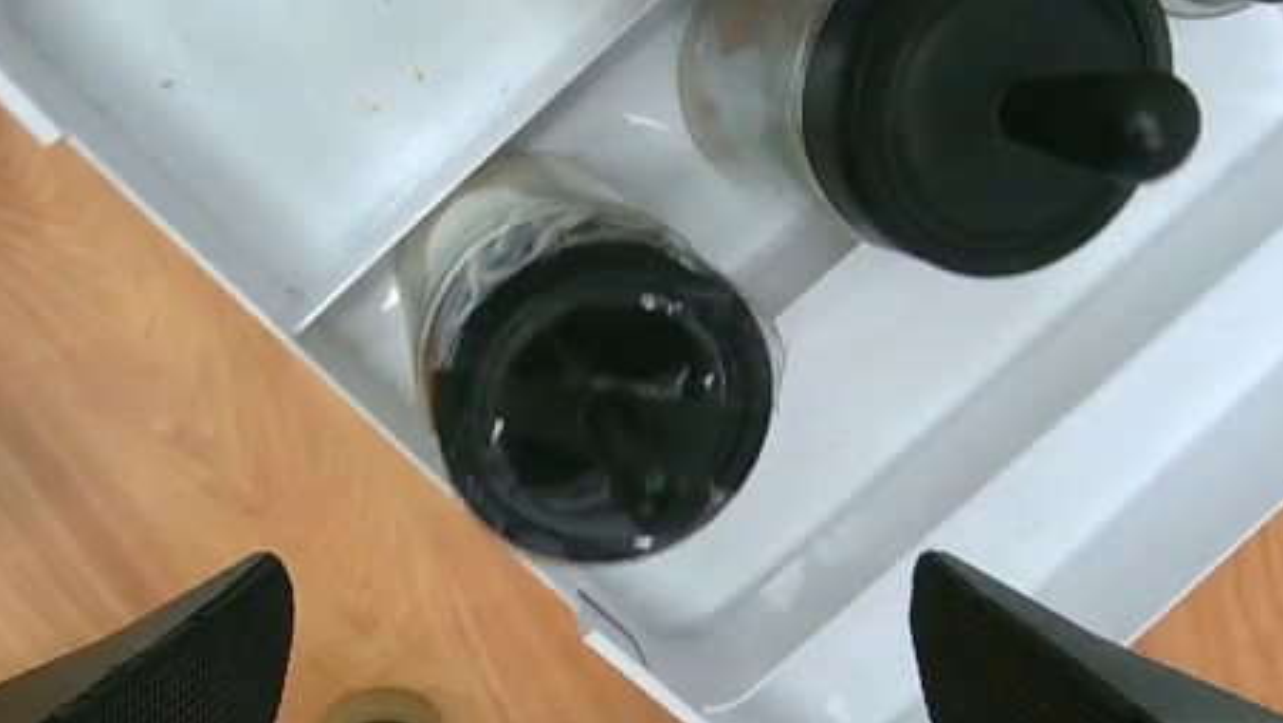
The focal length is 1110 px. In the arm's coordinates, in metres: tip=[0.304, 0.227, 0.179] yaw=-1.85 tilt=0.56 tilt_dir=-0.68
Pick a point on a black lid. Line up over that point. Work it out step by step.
Black lid: pixel (985, 38)
Going straight down, the gripper lands at: (541, 451)
Gap right in the picture ~ 0.076 m
Gap up in the picture ~ 0.069 m
Picture right, in the arm's axes = (cos(yaw), sin(yaw)) = (cos(-1.85), sin(-1.85)) = (-0.276, -0.961)
Picture up, in the arm's axes = (-sin(yaw), cos(yaw)) = (0.961, -0.276)
Move = gap right * picture right + gap up * picture up = 0.076 * (-0.276, -0.961) + 0.069 * (0.961, -0.276) = (0.045, -0.092) m
New position = tip + move = (0.304, 0.227) + (0.045, -0.092) = (0.349, 0.135) m
Length of the move = sqrt(0.045**2 + (-0.092)**2) = 0.102 m
Lined up before moving (within 0.02 m)? 0.102 >= 0.02, so no
